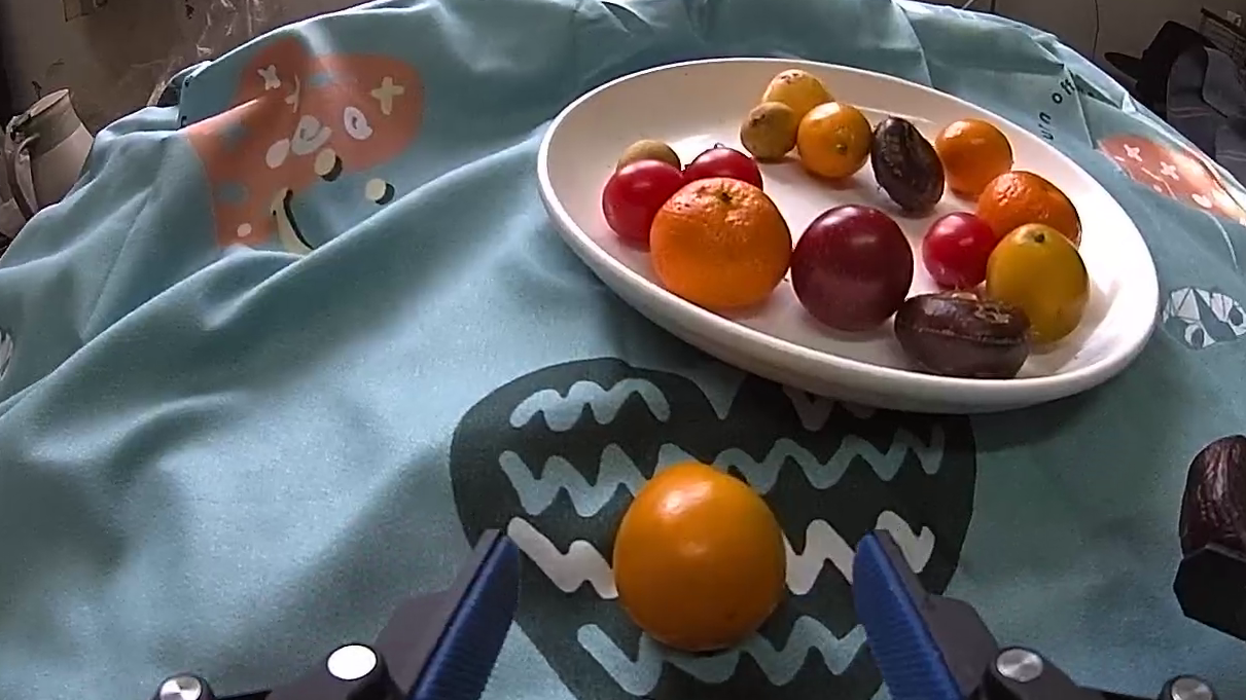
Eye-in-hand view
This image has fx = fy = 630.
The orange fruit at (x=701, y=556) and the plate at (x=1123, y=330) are 16.6 cm apart.
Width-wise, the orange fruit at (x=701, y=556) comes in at 3.8 cm.
